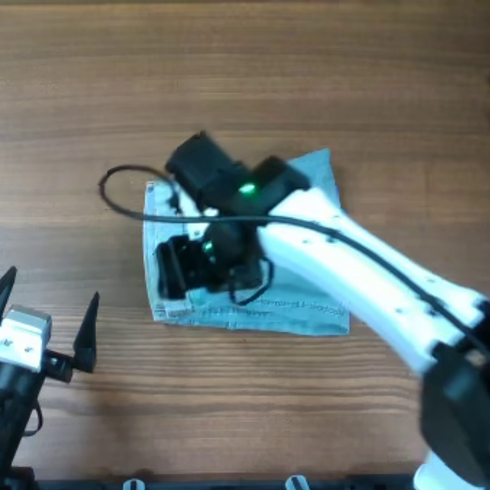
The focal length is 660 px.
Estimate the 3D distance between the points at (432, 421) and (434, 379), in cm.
5.8
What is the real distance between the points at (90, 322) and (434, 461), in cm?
36.8
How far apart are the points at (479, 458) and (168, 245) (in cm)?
38.2
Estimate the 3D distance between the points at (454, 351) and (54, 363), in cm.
41.0
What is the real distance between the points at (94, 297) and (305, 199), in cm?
29.4
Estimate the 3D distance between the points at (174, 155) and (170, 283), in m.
0.150
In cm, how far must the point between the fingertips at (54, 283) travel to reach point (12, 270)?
4.8
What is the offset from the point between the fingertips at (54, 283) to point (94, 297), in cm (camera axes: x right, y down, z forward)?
4.7, 1.6, -1.0
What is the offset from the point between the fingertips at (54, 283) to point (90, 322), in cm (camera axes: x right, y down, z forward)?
4.6, 4.1, -3.3
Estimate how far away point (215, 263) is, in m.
0.691
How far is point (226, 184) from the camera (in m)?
0.625
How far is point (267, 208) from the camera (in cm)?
55.0
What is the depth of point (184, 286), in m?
0.702
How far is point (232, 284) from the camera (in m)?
0.732
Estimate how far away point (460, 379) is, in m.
0.427
